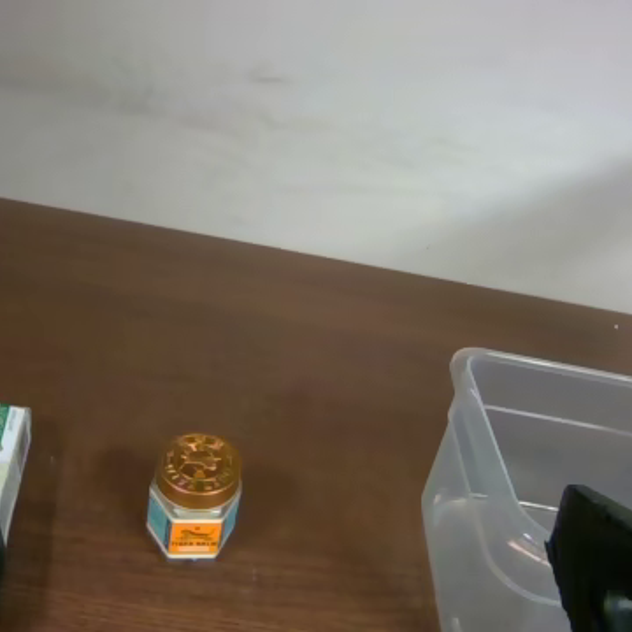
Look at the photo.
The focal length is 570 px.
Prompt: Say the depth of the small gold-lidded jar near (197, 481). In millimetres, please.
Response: Roughly 255 millimetres.

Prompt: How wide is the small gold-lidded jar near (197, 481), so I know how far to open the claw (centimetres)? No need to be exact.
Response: I'd put it at 4 centimetres.

